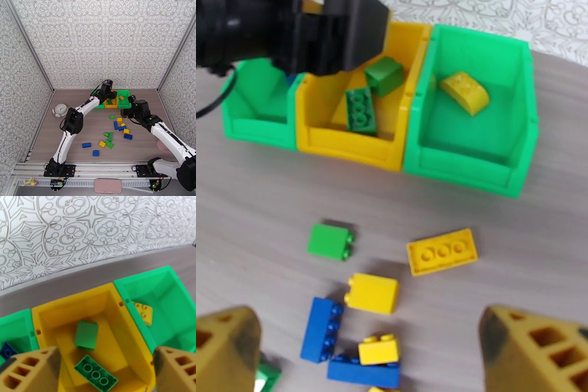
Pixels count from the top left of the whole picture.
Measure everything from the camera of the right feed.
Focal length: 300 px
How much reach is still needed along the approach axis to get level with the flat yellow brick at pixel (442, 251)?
6.1 inches forward.
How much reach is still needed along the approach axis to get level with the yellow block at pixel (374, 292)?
4.6 inches forward.
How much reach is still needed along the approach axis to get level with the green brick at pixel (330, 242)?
6.8 inches forward.
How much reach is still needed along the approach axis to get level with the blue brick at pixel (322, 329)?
3.6 inches forward.
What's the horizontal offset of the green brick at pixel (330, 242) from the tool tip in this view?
From here, 1.7 inches to the left.
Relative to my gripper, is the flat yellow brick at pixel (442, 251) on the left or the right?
Confirmed: right.
